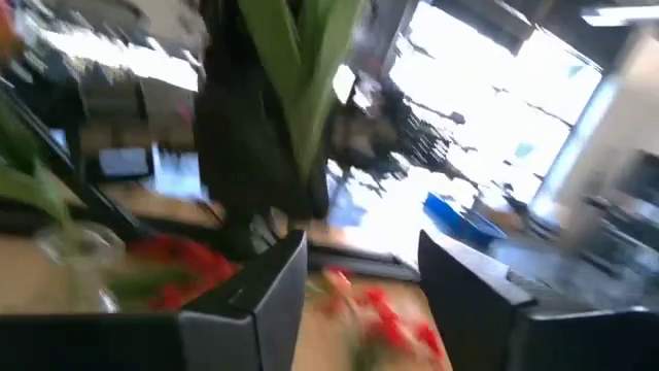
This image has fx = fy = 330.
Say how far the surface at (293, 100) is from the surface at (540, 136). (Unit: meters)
4.61 metres

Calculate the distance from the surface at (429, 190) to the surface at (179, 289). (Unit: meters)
3.87 metres

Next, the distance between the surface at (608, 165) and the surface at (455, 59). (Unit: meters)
1.92 metres

